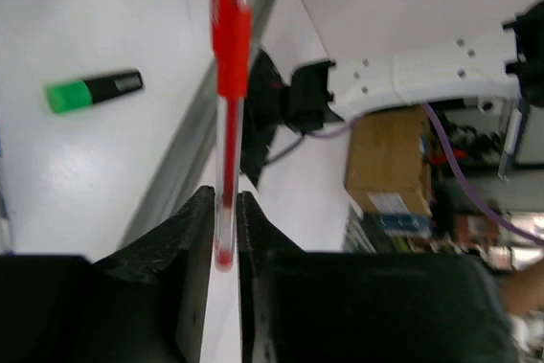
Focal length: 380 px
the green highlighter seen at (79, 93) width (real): 2.4 cm.
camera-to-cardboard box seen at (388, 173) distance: 84.2 cm.
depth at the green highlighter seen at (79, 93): 33.9 cm.
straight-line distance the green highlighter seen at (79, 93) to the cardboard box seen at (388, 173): 70.2 cm.
